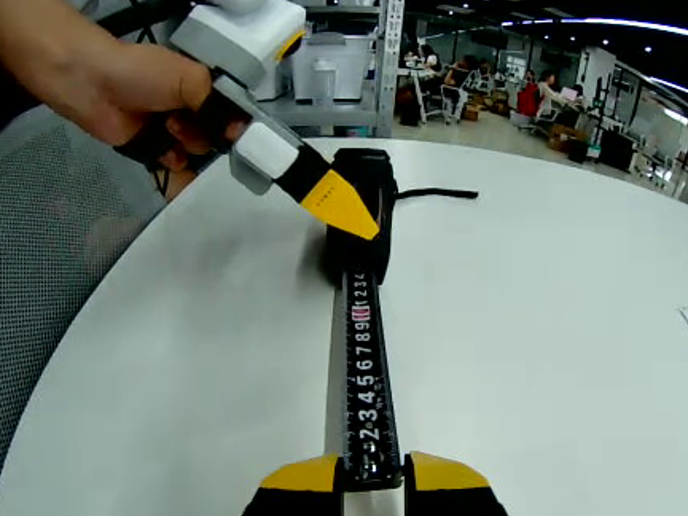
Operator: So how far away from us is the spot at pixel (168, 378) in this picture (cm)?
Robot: Estimated at 17.3 cm.
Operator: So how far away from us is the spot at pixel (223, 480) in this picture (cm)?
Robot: Estimated at 12.6 cm.
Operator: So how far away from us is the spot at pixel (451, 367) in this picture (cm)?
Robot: Estimated at 18.3 cm.
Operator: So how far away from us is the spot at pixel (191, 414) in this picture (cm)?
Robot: Estimated at 15.5 cm.
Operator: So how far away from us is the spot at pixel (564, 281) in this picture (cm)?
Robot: Estimated at 25.2 cm.
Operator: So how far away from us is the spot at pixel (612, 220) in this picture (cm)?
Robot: Estimated at 37.5 cm.
